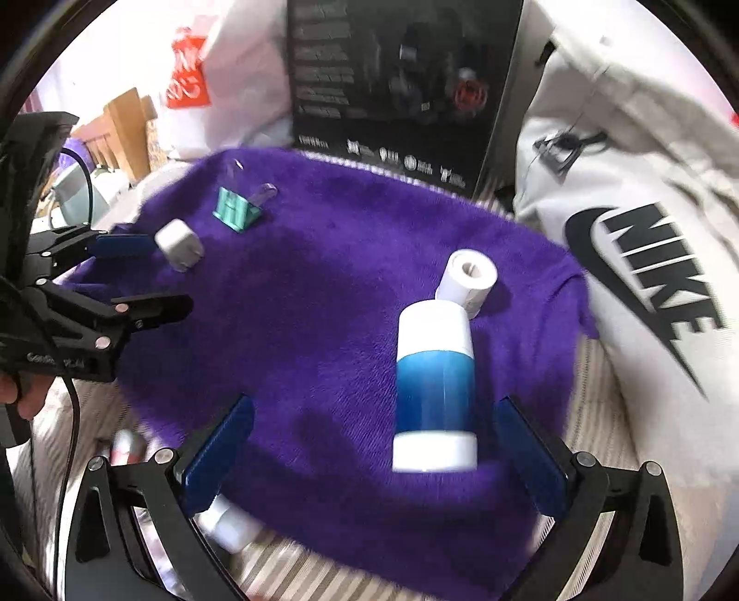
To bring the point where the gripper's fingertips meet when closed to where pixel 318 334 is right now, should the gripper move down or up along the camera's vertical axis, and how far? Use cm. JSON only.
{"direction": "up", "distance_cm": 2.6}

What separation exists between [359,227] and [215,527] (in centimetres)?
20.5

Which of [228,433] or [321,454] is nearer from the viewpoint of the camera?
[228,433]

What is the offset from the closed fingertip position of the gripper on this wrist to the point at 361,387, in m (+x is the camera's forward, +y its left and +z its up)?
(0.012, 0.009, 0.000)

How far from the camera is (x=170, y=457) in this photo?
0.199 ft

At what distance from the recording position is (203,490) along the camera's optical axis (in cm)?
6.1

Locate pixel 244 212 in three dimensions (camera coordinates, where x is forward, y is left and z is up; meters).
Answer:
(0.191, 0.101, 0.078)

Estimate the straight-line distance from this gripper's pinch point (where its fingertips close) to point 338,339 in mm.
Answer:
41

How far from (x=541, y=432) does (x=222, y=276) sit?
0.200 meters

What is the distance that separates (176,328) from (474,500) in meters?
0.199

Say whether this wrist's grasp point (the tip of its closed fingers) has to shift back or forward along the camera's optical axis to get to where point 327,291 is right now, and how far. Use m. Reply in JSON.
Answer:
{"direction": "forward", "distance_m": 0.043}

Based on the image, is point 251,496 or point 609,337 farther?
point 609,337

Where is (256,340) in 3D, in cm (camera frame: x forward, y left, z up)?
(15.2, 6.8, -1.5)

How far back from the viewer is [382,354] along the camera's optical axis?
0.152 m

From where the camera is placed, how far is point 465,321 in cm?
12.8

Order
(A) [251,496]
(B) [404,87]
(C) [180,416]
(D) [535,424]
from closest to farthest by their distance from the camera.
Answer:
(D) [535,424] → (A) [251,496] → (C) [180,416] → (B) [404,87]

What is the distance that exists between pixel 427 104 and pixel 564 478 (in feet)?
0.828

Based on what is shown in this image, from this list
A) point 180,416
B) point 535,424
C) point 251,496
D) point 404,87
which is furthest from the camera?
point 404,87

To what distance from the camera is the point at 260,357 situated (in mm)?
147

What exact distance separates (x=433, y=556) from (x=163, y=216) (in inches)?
11.88

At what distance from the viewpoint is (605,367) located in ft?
0.507

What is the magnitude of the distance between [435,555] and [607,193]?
0.220 meters

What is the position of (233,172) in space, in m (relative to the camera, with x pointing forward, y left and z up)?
(0.222, 0.136, 0.135)

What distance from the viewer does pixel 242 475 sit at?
110 mm

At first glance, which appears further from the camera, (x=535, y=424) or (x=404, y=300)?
(x=404, y=300)

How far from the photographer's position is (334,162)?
0.652 feet

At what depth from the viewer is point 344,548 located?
9.2 centimetres
